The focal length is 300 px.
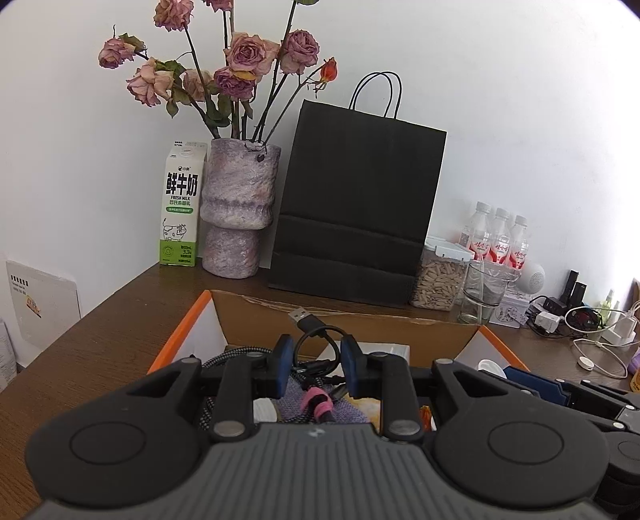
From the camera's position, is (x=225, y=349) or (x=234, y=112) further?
(x=234, y=112)

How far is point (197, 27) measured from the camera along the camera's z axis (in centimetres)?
46.1

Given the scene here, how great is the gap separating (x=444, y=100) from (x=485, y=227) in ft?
0.950

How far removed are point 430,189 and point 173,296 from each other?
450mm

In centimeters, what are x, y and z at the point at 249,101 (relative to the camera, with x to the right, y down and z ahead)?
(-10.3, -25.2, 39.5)

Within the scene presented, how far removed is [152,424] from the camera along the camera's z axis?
5.4 centimetres

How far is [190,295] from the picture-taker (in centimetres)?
43.3

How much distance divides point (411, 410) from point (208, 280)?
0.484m

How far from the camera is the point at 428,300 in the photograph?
0.545 m

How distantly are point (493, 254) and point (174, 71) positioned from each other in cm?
70.9

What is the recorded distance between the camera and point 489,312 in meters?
0.507

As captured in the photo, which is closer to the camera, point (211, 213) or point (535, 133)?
point (211, 213)

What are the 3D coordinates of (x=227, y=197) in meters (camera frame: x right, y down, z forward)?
(-0.147, -0.114, 0.463)

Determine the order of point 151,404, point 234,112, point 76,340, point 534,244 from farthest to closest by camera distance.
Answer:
point 534,244
point 234,112
point 76,340
point 151,404

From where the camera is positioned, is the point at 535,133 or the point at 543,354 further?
the point at 535,133

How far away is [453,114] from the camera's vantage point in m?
0.535

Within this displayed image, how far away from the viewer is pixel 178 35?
464mm

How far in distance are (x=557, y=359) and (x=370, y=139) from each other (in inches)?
21.08

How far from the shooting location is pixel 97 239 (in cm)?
60.9

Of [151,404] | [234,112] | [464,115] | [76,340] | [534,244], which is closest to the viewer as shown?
[151,404]

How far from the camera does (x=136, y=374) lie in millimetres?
246

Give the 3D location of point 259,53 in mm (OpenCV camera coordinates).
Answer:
(-78, -288, 322)

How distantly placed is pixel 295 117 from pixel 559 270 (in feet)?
2.609
